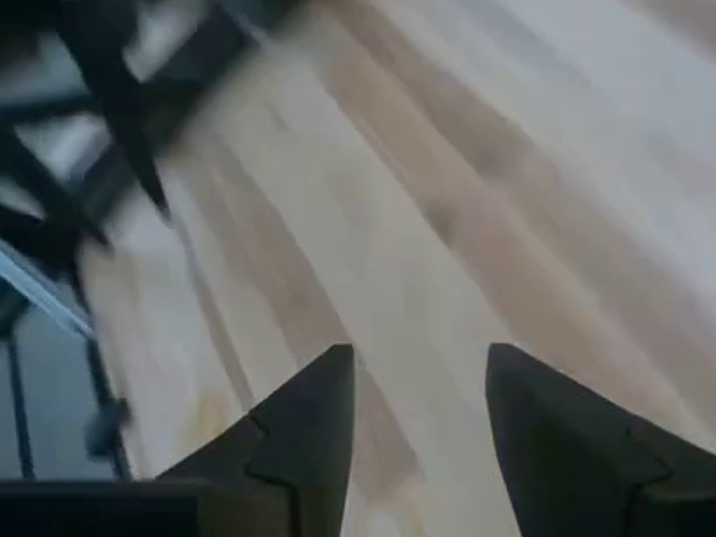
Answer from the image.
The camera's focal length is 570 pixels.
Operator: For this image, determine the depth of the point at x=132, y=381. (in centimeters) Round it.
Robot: 50 centimeters
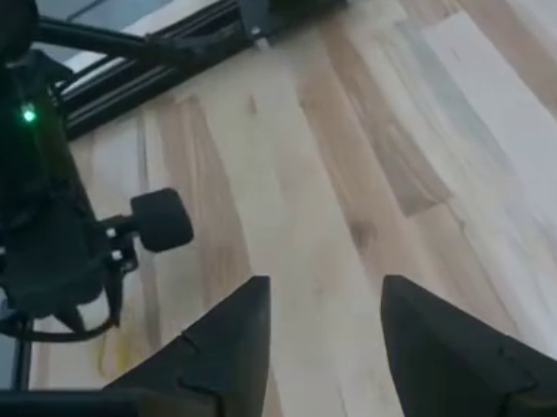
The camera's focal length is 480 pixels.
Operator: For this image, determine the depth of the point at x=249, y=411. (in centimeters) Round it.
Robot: 8 centimeters
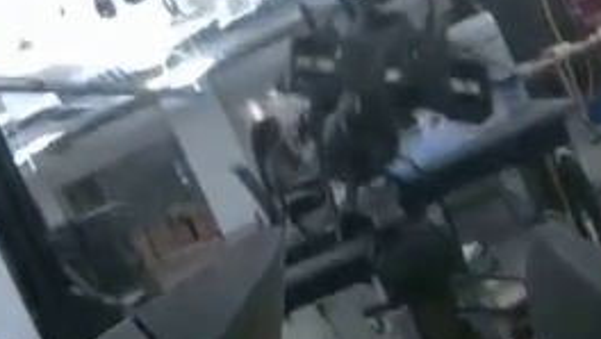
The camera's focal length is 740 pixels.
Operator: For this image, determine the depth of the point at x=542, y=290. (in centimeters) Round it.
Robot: 10 centimeters
